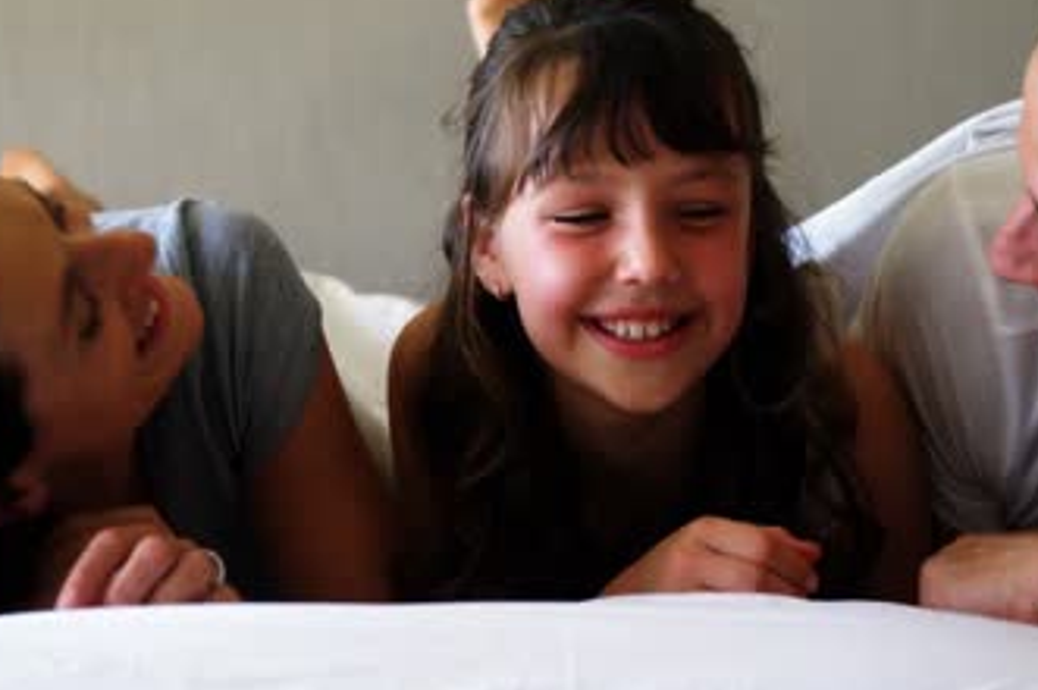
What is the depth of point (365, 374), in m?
1.474
